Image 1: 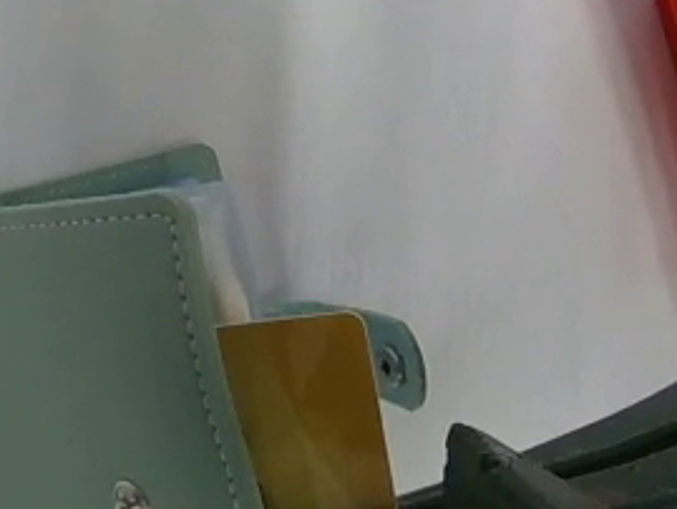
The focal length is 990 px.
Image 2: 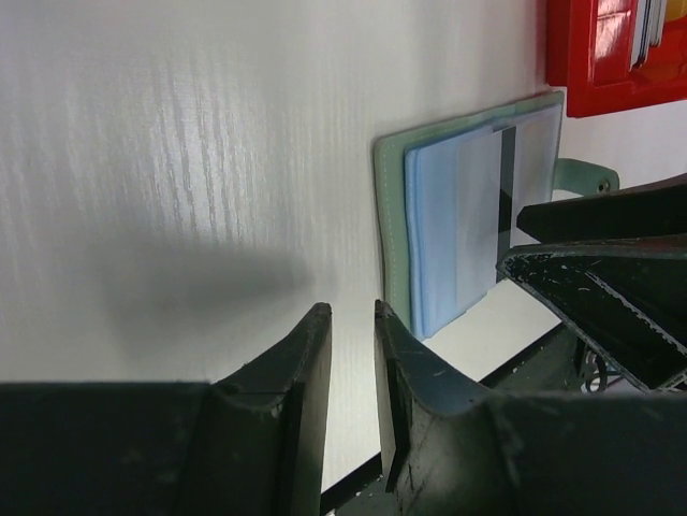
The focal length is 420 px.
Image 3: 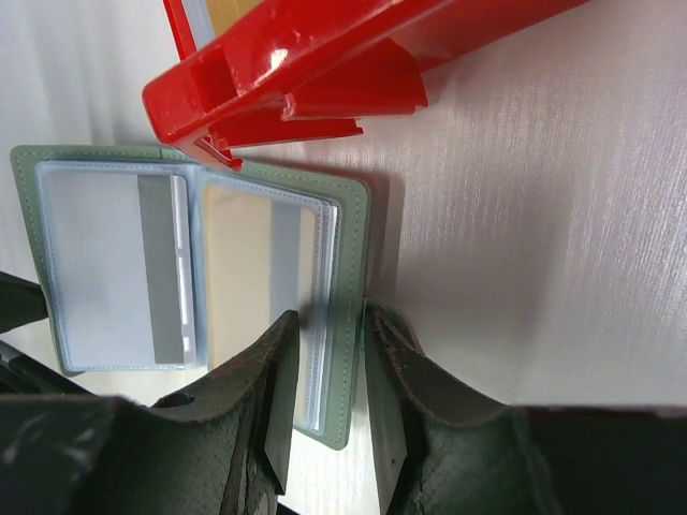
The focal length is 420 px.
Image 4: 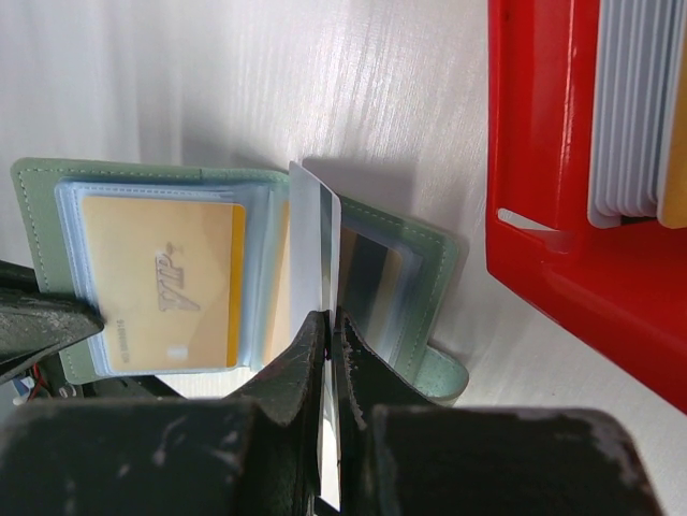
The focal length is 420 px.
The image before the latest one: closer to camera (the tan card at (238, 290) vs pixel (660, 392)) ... Pixel (660, 392).
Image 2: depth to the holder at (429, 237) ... 0.188 meters.
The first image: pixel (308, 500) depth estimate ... 0.160 meters.
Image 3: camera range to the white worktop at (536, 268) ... 0.118 meters.
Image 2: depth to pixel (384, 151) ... 0.163 meters.
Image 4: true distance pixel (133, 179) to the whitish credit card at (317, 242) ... 0.069 meters.
